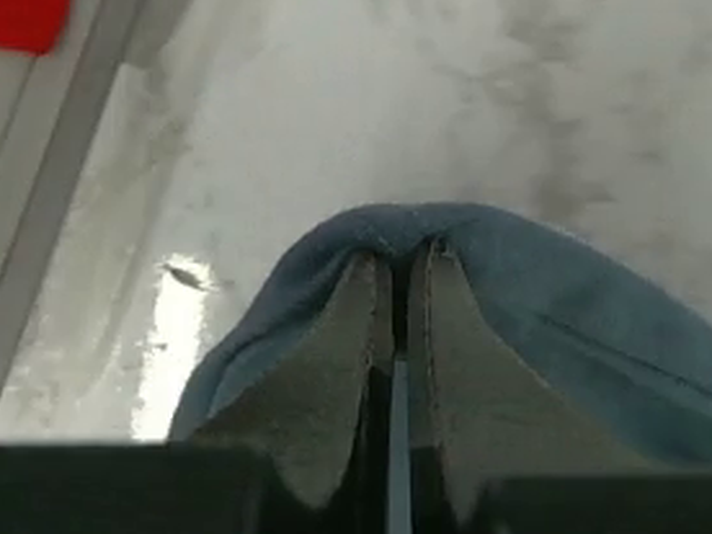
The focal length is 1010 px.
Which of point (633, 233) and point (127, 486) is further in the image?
point (633, 233)

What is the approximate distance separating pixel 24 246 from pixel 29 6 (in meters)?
0.097

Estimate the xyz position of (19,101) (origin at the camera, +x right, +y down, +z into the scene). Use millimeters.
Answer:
(-137, -68, 414)

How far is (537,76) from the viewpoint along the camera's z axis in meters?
0.415

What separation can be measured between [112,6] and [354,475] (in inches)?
14.78

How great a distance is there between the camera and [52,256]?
0.415 m

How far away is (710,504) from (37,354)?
0.407 m

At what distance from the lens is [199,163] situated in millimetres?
415

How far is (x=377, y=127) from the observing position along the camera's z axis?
41.5cm

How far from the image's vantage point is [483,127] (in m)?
0.415

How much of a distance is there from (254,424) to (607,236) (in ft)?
1.147

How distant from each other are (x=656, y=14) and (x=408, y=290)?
33.3 centimetres

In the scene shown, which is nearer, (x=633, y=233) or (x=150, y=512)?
(x=150, y=512)

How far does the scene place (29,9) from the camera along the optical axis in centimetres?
40.8

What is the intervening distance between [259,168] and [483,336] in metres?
0.317

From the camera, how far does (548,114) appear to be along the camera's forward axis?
1.362 ft

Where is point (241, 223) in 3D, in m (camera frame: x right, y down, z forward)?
(-0.046, -0.019, 0.416)

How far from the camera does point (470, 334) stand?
0.107 metres

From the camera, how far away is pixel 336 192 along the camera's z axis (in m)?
0.415

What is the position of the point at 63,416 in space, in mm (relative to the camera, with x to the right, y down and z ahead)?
(-115, 58, 417)

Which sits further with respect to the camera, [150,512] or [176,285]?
[176,285]
